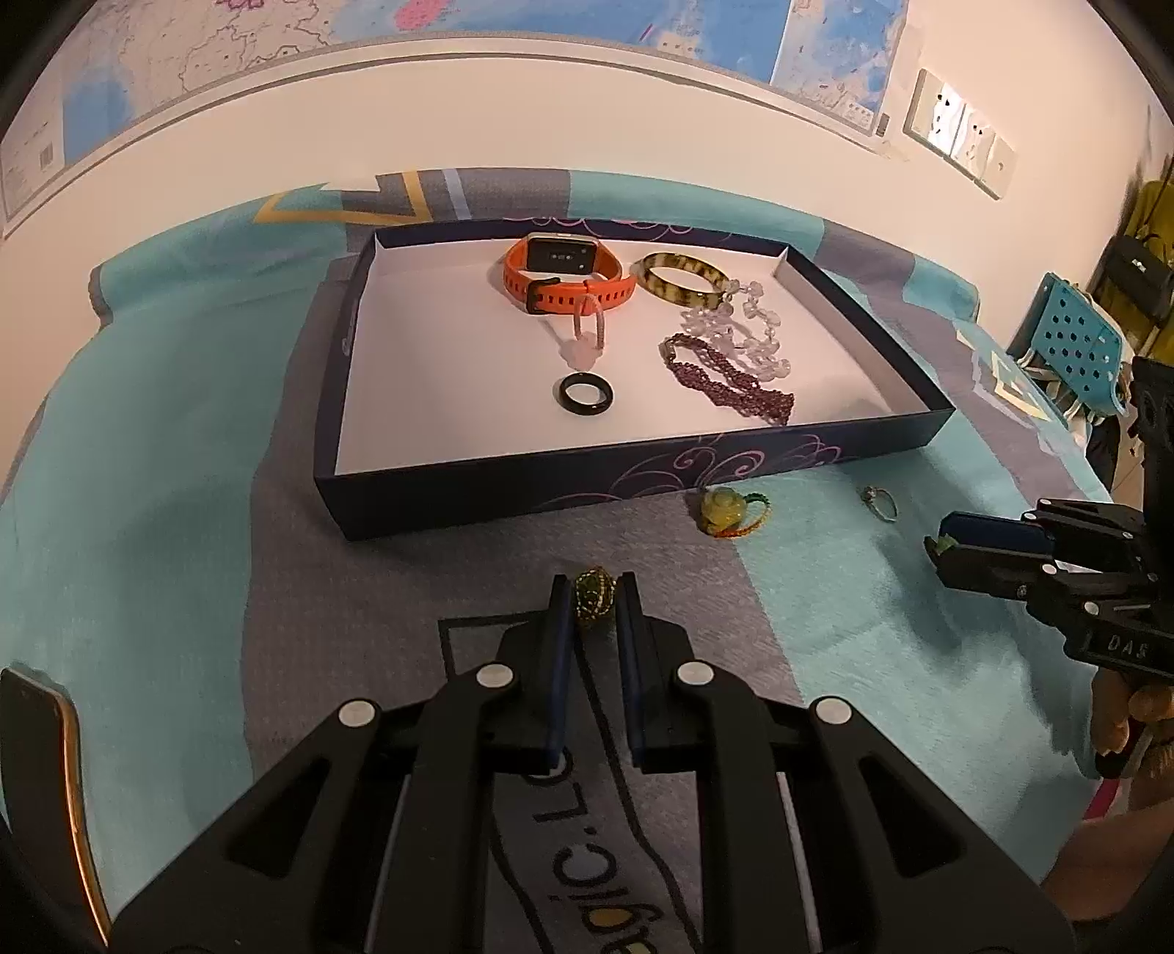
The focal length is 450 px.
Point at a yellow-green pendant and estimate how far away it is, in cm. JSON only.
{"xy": [723, 511], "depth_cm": 15.2}
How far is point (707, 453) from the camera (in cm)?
14.7
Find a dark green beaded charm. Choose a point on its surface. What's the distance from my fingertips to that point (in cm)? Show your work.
Where the fingertips would meet: at (589, 591), depth ~ 13.1 cm
Dark green beaded charm: at (593, 599), depth ~ 12.8 cm
Forward = object depth - fingertip depth = 12.8 - 13.1 = -0.3 cm
Right of the fingertips ~ 0.1 cm
Down from the fingertips ~ 0.2 cm
Straight-line distance = sqrt(forward**2 + right**2 + down**2) = sqrt((-0.3)**2 + 0.1**2 + 0.2**2) = 0.4 cm
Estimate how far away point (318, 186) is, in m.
0.234
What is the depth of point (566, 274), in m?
0.252
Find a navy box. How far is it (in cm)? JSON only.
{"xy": [514, 489], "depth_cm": 13.3}
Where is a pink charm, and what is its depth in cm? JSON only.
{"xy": [588, 342], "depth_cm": 20.9}
